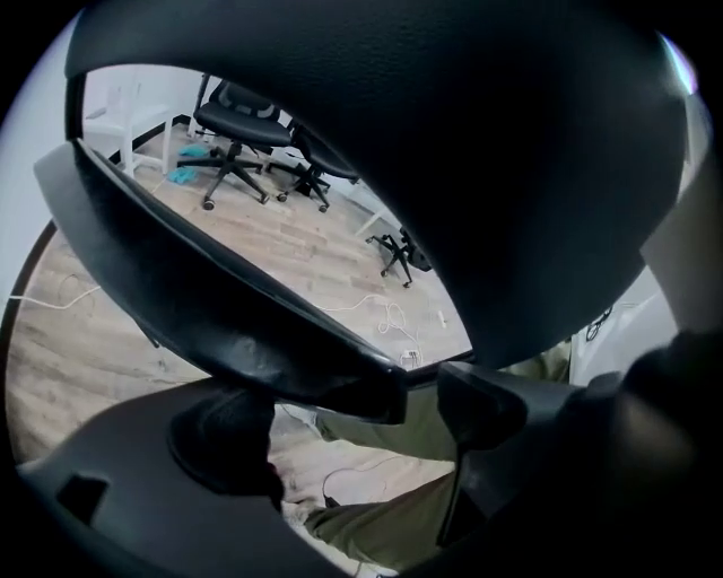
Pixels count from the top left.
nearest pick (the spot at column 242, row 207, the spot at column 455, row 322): The spot at column 242, row 207
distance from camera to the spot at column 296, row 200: 1.33 meters
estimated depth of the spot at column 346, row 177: 1.27 meters
